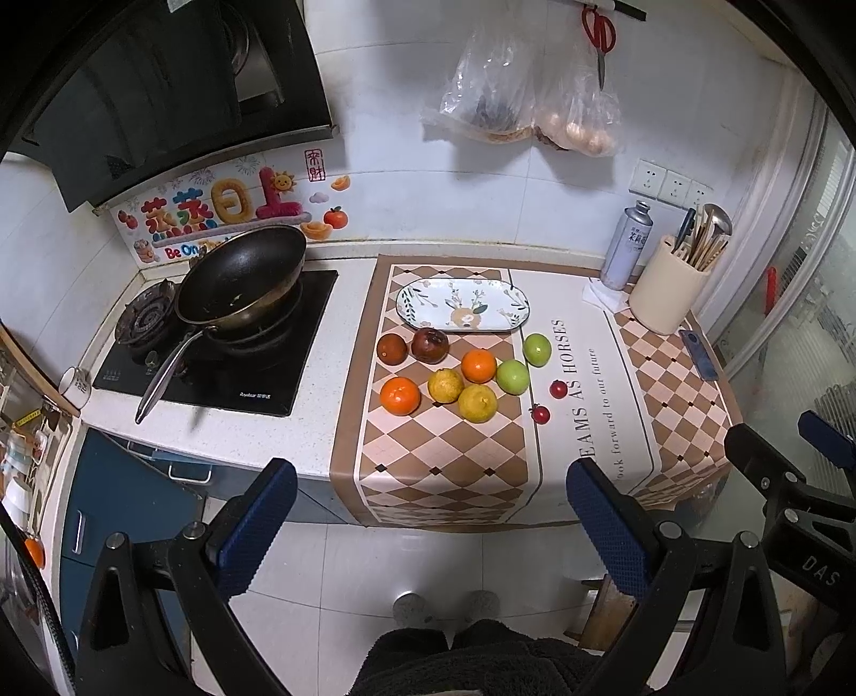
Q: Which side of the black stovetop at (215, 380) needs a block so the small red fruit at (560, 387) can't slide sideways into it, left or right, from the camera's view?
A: Right.
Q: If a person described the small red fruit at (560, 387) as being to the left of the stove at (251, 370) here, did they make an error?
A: Yes.
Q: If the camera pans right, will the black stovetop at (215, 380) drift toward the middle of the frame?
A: No.
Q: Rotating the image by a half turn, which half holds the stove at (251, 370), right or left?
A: Right.
